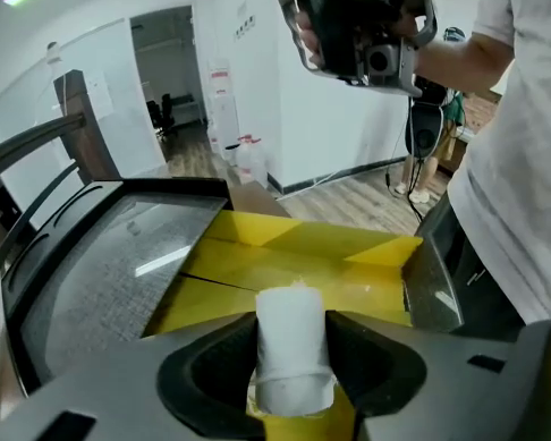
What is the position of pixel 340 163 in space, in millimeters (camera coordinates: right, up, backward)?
(746, 670, -1865)

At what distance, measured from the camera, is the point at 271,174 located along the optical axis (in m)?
1.880

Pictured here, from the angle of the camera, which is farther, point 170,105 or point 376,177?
point 170,105

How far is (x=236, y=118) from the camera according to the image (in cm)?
237.1

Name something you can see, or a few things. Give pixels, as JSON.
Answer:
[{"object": "open yellow box", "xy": [302, 254]}]

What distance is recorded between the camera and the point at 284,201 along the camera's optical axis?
68.28 inches

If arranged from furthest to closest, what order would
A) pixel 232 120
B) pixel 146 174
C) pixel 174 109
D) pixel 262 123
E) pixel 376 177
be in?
1. pixel 174 109
2. pixel 146 174
3. pixel 232 120
4. pixel 376 177
5. pixel 262 123

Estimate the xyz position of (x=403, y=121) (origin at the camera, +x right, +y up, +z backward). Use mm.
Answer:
(1756, 1435, -1877)

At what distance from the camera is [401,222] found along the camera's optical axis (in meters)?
1.393

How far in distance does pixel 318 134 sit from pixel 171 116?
509.4 centimetres

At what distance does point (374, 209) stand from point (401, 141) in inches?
59.11

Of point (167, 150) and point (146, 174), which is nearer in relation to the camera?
point (146, 174)

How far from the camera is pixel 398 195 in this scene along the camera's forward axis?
169.1cm

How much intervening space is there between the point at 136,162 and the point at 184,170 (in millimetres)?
1141

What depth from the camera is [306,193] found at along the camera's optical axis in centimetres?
181.2

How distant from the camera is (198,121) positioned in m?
4.946

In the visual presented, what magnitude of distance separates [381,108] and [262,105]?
1.389m

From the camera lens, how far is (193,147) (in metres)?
3.415
